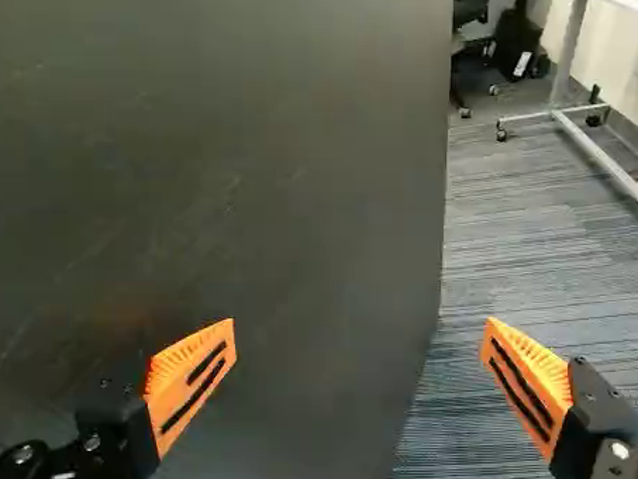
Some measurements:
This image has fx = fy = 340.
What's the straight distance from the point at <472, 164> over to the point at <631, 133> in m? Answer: about 0.75 m
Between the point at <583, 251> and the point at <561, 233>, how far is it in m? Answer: about 0.11 m
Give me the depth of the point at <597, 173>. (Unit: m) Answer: about 1.42 m
